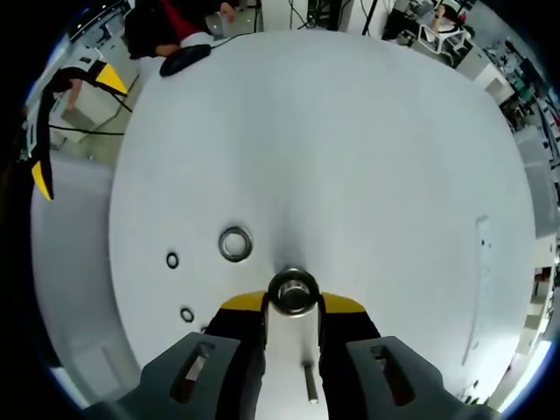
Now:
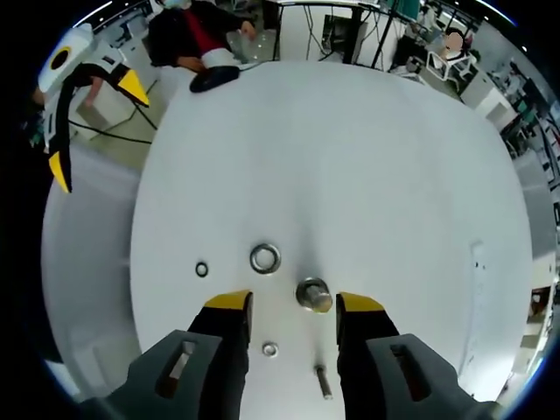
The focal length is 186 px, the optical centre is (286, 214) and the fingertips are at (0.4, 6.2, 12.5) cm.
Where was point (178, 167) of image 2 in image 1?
[148, 155]
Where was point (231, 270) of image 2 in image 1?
[201, 259]
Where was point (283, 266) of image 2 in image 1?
[255, 251]
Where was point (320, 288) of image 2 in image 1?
[299, 283]
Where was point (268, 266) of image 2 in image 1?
[238, 251]
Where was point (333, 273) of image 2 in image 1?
[318, 260]
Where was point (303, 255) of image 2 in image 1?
[282, 242]
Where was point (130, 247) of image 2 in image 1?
[109, 243]
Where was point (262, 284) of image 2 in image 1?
[234, 273]
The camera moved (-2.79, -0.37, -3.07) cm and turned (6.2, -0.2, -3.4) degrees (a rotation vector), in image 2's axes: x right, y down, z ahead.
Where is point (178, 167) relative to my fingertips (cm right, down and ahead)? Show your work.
Match in image 1: (148, 155)
Lens distortion: too large to triangulate
Estimated depth ≈ 24.2 cm
Right of the camera ≈ -16.2 cm
Down from the camera ≈ -7.1 cm
Offset = (right, down, depth) - fingertips = (-16.2, -7.1, 24.2) - (0.4, 6.2, 12.5) = (-16.6, -13.3, 11.7) cm
Is that point where the fingertips would close? no
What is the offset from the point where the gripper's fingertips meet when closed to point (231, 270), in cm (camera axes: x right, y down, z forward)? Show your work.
Match in image 1: (201, 259)
Lens distortion: too large to triangulate
Estimated depth ≈ 20.3 cm
Right of the camera ≈ -6.3 cm
Down from the camera ≈ 6.6 cm
Offset = (right, down, depth) - fingertips = (-6.3, 6.6, 20.3) - (0.4, 6.2, 12.5) = (-6.7, 0.4, 7.8) cm
Is that point where the fingertips would close? no
